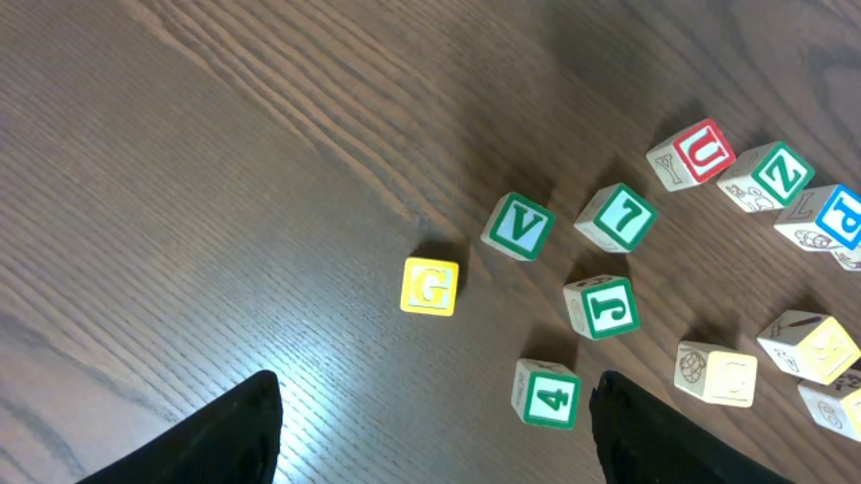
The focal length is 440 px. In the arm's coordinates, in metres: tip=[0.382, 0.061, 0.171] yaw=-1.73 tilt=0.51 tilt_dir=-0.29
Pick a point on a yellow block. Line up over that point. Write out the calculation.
Yellow block: at (428, 291)
Spot straight below the gripper: (411, 316)
Gap right in the image ≈ 0.009 m
Gap up in the image ≈ 0.015 m
Image right, in the arm's axes = (cos(yaw), sin(yaw)) = (cos(-1.73), sin(-1.73)) = (-0.159, -0.987)
Image up, in the arm's axes = (-sin(yaw), cos(yaw)) = (0.987, -0.159)
Move = gap right · image right + gap up · image up = 0.009 · (-0.159, -0.987) + 0.015 · (0.987, -0.159) = (0.013, -0.011) m
Goal = tip + move = (0.382, 0.061) + (0.013, -0.011) = (0.395, 0.050) m
Distance to move = √(0.013² + (-0.011)²) = 0.017 m
Lined up before moving (within 0.02 m)? 0.017 < 0.02, so yes
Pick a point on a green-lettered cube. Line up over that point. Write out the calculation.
Green-lettered cube: at (545, 391)
Spot straight below the gripper: (411, 316)
Gap right in the image ≈ 0.076 m
Gap up in the image ≈ -0.043 m
Image right, in the arm's axes = (cos(yaw), sin(yaw)) = (cos(-1.73), sin(-1.73)) = (-0.159, -0.987)
Image up, in the arm's axes = (-sin(yaw), cos(yaw)) = (0.987, -0.159)
Move = gap right · image right + gap up · image up = 0.076 · (-0.159, -0.987) + (-0.043) · (0.987, -0.159) = (-0.055, -0.068) m
Goal = tip + move = (0.382, 0.061) + (-0.055, -0.068) = (0.327, -0.007) m
Distance to move = √((-0.055)² + (-0.068)²) = 0.087 m
Lined up before moving (within 0.02 m)? 0.087 ≥ 0.02, so no
